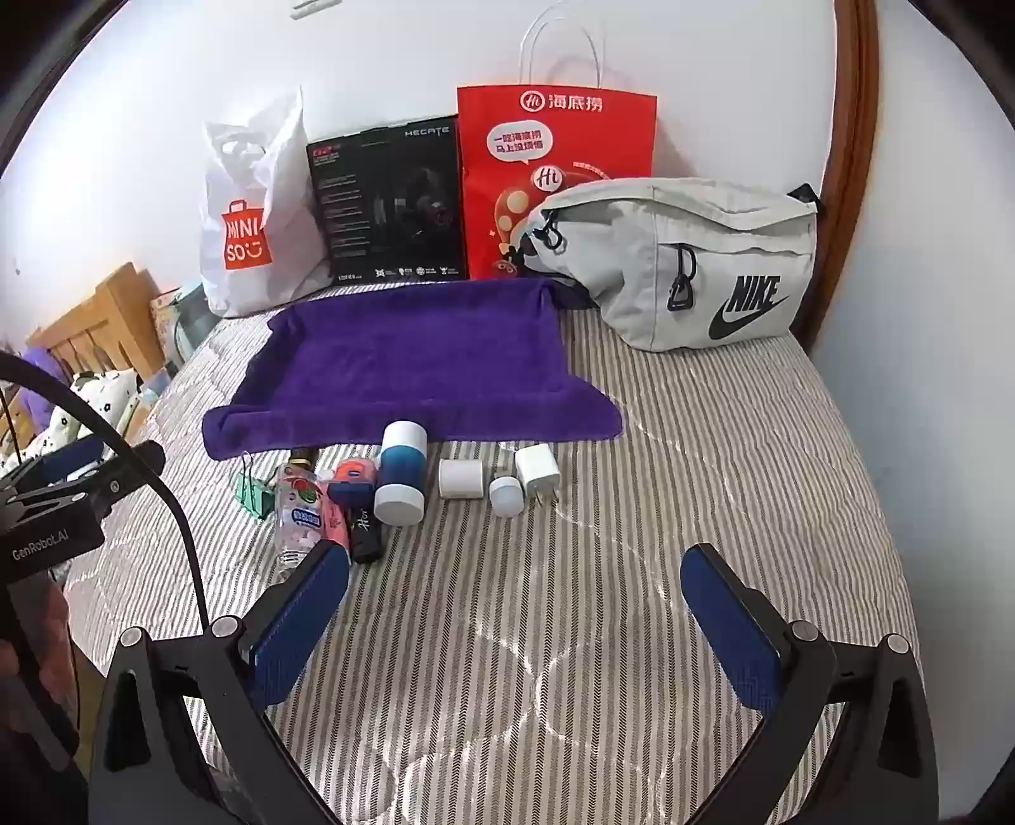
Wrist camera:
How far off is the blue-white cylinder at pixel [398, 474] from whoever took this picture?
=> 0.266 m.
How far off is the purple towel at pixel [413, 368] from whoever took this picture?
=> 0.386 m.
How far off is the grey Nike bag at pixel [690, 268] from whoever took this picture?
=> 0.327 m.
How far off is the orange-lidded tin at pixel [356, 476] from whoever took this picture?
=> 0.268 m.
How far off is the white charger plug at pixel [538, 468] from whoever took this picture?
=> 0.277 m.
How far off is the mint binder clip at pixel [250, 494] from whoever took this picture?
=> 0.271 m.
